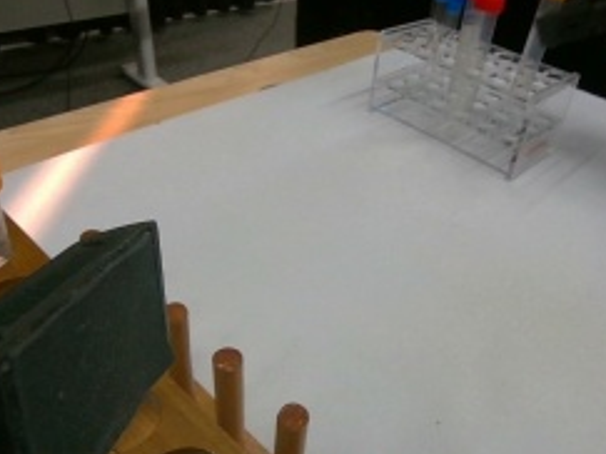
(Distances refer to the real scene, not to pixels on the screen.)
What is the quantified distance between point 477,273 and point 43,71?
2.01 meters

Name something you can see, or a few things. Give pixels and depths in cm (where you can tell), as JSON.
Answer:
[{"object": "clear rack", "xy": [475, 88]}, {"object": "wooden rack", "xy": [170, 452], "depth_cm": 14.8}, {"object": "orange tube", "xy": [544, 16], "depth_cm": 40.0}]

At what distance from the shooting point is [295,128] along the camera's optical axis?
47.1 cm

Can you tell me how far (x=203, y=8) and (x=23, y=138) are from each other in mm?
2217

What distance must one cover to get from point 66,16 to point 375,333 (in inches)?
68.09

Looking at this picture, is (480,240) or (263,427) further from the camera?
(480,240)

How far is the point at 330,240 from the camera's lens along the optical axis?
354 mm

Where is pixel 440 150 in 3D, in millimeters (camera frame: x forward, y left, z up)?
(453, -118, 65)

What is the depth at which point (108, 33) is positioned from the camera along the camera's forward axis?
2294 millimetres

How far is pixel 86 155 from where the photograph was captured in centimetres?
41.7

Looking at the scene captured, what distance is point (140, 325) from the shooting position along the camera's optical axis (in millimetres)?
84

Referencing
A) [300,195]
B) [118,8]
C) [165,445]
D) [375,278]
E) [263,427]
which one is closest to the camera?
[165,445]

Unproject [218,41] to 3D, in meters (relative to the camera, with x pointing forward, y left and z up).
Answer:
(2.340, 0.349, 0.783)

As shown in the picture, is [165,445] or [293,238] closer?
[165,445]

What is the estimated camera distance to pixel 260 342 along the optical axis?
28.6 centimetres

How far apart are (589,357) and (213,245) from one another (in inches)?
9.05

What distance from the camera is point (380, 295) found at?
31.6 cm

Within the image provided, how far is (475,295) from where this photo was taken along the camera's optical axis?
318 millimetres
